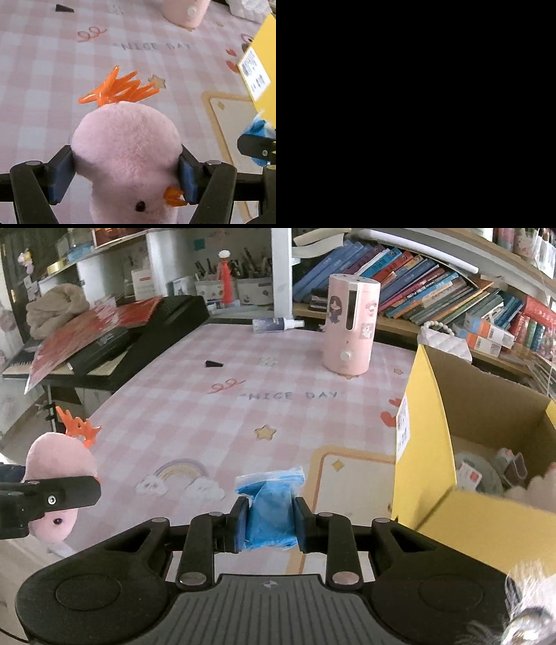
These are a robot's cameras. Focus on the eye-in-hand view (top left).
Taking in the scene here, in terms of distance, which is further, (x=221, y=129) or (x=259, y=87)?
(x=259, y=87)

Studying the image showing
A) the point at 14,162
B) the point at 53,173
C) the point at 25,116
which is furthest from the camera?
the point at 25,116

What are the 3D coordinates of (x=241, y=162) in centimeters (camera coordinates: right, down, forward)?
(12.7, 6.4, 32.2)

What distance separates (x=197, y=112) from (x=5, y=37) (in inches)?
11.08

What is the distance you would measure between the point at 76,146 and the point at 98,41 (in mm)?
296

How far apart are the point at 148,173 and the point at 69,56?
10.78 inches

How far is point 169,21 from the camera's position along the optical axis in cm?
50.6

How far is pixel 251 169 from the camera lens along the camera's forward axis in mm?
318

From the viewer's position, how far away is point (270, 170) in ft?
0.304

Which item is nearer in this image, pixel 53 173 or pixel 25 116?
pixel 53 173

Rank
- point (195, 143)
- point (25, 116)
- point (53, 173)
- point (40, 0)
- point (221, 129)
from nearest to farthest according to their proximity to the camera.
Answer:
1. point (53, 173)
2. point (25, 116)
3. point (195, 143)
4. point (221, 129)
5. point (40, 0)

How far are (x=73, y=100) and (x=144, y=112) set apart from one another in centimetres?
19.5

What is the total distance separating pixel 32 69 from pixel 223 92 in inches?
10.90

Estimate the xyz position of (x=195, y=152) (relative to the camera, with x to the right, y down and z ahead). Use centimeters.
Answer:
(6.6, 4.8, 31.2)

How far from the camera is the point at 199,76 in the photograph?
41.5 centimetres

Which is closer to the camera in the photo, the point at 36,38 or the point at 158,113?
the point at 158,113

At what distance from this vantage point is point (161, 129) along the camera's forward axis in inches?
4.97

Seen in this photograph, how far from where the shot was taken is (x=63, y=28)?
39.3cm

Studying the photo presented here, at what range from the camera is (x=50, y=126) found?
0.902ft

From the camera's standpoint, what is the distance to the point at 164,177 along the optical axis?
12.2 centimetres

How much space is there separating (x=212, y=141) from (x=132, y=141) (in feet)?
0.762

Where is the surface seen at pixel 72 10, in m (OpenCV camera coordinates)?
(-0.110, -0.170, 0.431)

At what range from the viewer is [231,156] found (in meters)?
0.323
